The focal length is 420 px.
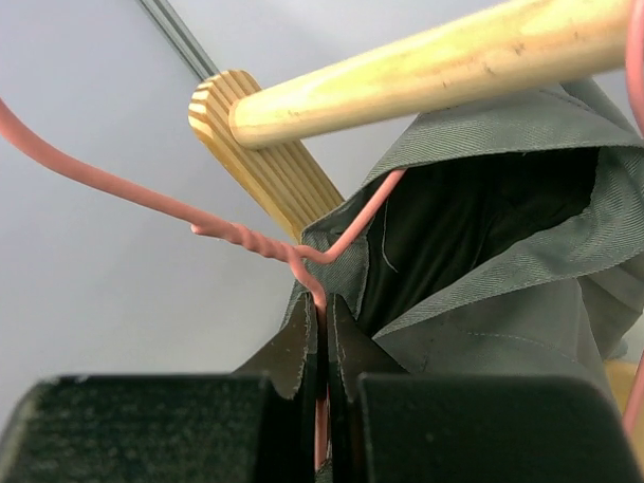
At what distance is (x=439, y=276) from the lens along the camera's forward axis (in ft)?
0.689

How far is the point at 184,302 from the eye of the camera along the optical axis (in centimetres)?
77.8

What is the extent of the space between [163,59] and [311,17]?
0.302 m

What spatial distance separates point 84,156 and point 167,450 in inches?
28.42

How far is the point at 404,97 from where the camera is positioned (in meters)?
0.158

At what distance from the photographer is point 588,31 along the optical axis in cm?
11.4

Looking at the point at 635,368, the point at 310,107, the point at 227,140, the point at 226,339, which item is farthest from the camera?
the point at 226,339

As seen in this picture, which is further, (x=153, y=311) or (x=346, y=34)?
(x=153, y=311)

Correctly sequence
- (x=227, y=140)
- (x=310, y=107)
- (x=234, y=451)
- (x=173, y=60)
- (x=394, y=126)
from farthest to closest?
(x=173, y=60) → (x=394, y=126) → (x=227, y=140) → (x=310, y=107) → (x=234, y=451)

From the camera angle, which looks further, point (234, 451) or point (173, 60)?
point (173, 60)

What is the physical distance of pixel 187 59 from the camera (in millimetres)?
728

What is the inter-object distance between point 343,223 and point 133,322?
64.5 cm

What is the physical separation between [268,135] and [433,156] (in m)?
0.095

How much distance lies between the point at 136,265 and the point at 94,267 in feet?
0.217

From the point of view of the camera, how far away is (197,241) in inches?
30.92

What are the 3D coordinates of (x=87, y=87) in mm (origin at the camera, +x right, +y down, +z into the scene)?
(-358, -235, 635)

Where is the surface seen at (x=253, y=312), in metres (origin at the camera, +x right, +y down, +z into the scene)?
(-0.147, 0.153, 0.891)

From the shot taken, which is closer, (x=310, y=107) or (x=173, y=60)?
(x=310, y=107)

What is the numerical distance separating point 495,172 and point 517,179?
0.011 metres

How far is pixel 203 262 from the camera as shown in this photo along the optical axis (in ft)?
2.619

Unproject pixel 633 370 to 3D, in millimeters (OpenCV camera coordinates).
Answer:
(388, 160, 500)

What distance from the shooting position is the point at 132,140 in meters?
0.688

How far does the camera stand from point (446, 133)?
5.98 inches
